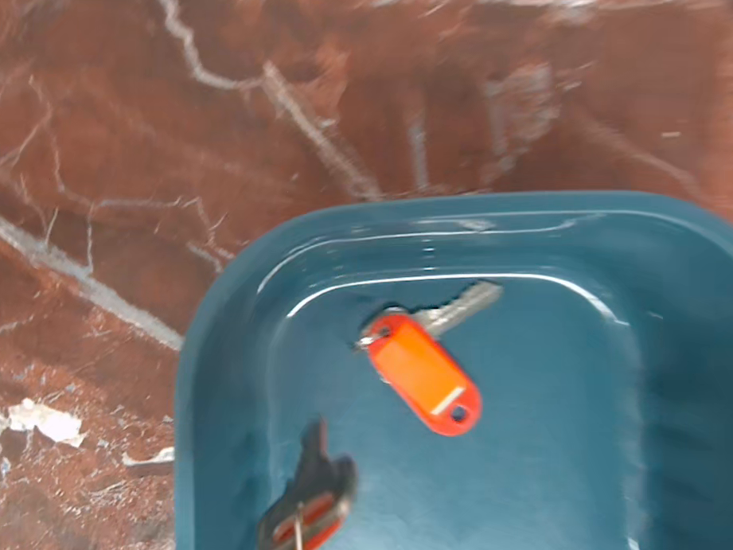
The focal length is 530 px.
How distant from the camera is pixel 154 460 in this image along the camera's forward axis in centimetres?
20.1

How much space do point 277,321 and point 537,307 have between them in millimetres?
96

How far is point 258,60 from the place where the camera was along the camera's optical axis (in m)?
0.21

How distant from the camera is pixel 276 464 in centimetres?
19.8

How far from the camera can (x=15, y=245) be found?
7.91 inches

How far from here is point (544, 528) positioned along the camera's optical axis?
0.668ft

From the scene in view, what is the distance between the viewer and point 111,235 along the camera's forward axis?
20.3 cm

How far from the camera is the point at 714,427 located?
0.572 ft

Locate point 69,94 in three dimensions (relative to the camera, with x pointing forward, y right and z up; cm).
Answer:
(20.3, -11.9, 6.8)

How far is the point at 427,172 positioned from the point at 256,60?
0.255 feet

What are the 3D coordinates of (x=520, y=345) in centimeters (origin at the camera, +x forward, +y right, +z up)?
(20.5, 5.5, -2.5)

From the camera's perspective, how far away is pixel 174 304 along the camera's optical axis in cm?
20.3

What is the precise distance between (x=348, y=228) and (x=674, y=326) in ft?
0.38

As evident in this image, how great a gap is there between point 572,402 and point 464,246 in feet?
0.22

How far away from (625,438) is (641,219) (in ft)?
0.31

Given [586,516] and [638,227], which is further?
[586,516]

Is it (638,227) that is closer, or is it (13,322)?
(638,227)

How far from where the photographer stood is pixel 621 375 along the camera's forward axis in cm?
20.6

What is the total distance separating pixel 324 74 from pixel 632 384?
156 millimetres

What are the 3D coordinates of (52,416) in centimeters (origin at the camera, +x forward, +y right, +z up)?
(20.0, -12.6, -5.3)
